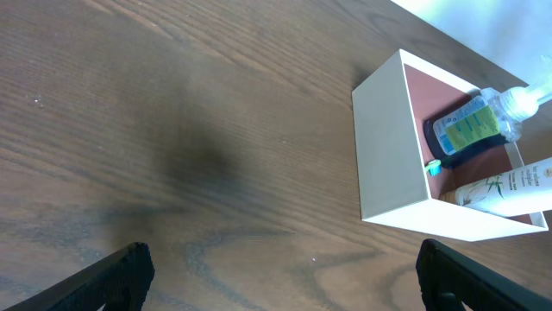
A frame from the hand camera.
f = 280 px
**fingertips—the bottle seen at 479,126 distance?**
37.9 centimetres

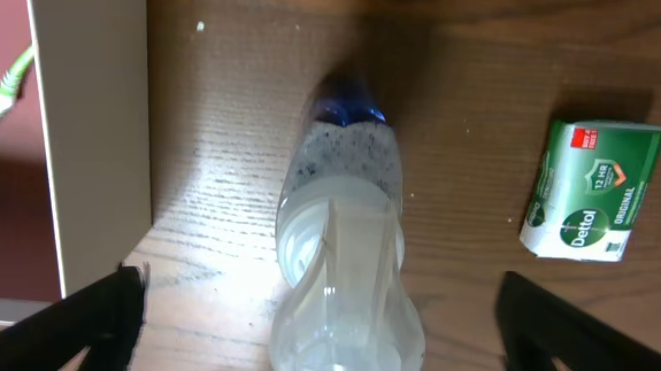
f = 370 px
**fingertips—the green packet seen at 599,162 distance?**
19.8 centimetres

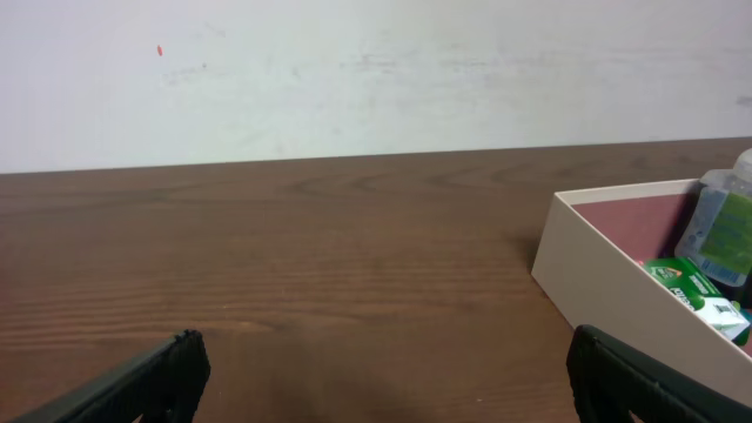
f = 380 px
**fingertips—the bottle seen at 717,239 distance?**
36.9 centimetres

